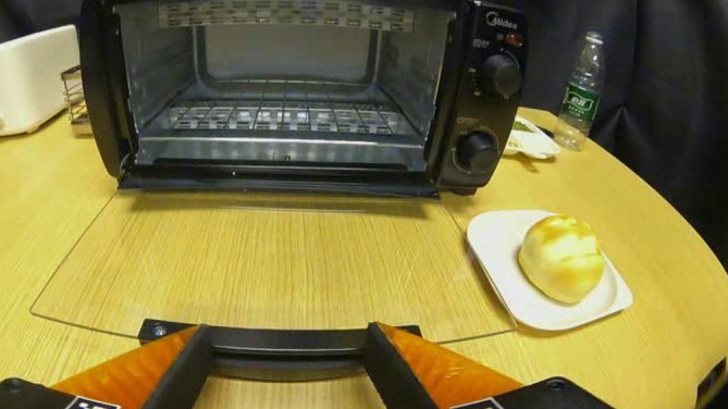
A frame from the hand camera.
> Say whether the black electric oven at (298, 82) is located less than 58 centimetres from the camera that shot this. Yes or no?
yes
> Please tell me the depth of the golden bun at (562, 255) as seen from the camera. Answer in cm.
20.6 centimetres
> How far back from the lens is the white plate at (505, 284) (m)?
0.224 metres
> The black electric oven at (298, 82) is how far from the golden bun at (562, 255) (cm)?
36.0 centimetres
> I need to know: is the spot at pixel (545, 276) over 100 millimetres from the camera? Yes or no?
yes
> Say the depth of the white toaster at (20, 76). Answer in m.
0.240 metres
